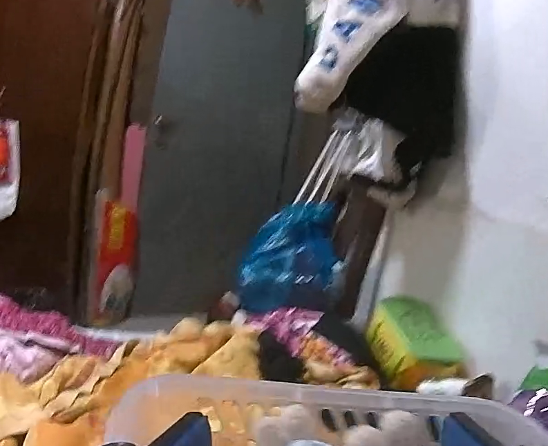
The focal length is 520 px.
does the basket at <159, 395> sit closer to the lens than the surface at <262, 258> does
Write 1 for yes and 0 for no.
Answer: 1
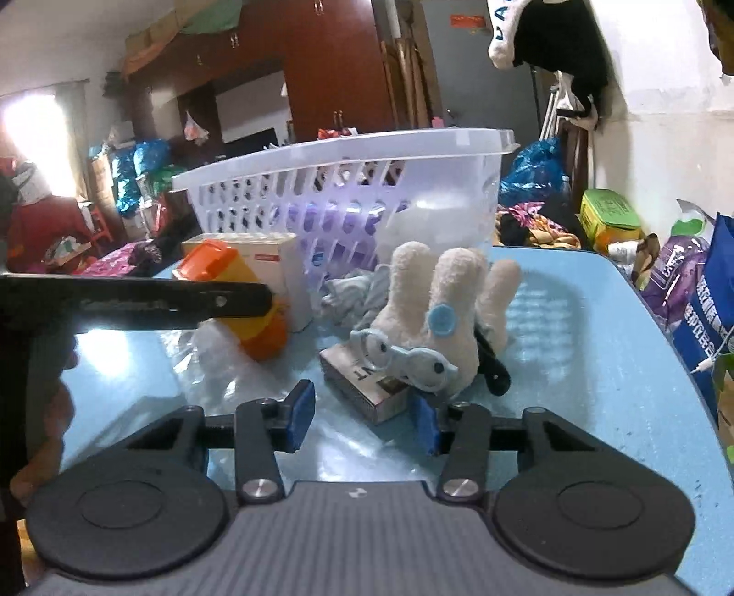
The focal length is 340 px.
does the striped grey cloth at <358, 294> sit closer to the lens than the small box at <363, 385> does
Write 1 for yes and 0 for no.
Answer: 0
